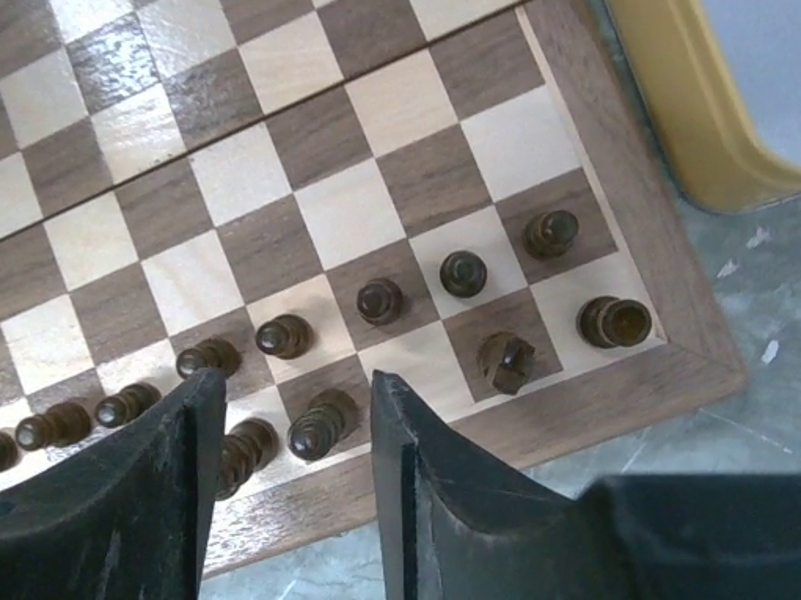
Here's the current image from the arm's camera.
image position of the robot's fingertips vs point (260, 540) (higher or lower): Higher.
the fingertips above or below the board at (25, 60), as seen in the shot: Below.
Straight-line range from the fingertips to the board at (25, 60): 7.5 in.
